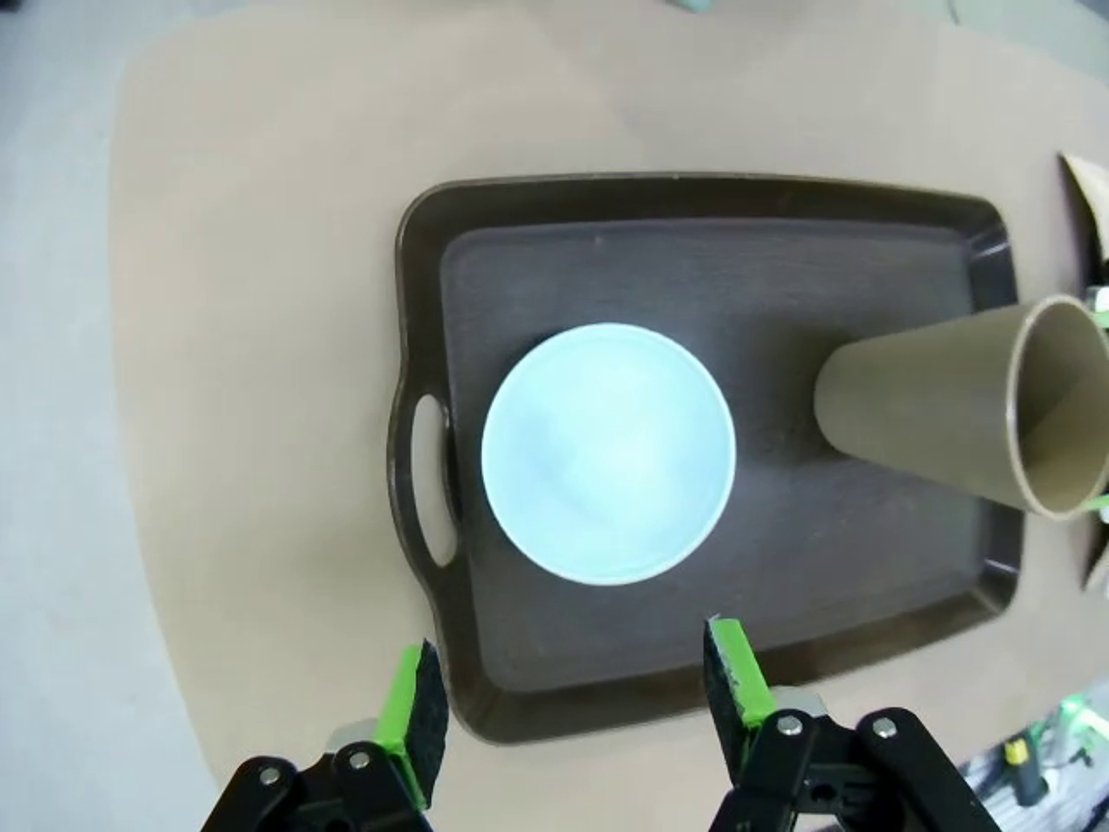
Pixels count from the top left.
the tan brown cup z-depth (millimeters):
215
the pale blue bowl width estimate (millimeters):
114
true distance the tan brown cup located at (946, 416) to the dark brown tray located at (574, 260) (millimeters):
196
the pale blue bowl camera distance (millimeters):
308
